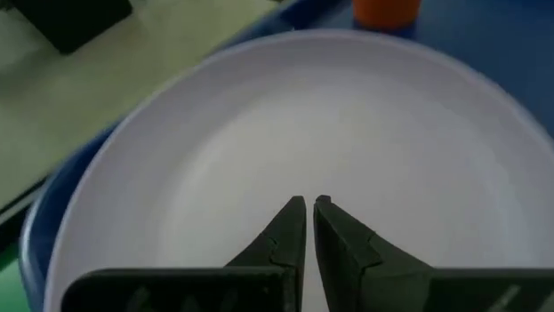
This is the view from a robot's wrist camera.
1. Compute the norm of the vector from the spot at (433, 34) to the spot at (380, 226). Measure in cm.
18.6
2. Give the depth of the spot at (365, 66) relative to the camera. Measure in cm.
19.7
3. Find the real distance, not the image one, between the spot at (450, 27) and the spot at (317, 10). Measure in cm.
12.4
